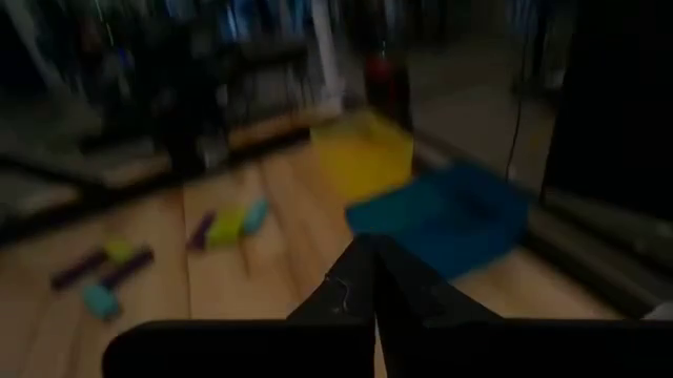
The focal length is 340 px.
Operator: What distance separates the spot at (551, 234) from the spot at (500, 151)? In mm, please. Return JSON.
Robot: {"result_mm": 1856}
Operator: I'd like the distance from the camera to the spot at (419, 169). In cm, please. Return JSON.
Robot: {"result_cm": 57.2}
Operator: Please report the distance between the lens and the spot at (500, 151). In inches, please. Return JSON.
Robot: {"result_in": 81.5}
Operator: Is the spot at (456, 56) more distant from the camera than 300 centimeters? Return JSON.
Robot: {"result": true}
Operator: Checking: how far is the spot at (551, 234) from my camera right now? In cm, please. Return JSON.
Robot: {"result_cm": 38.9}
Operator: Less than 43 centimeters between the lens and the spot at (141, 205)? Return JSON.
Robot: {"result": false}
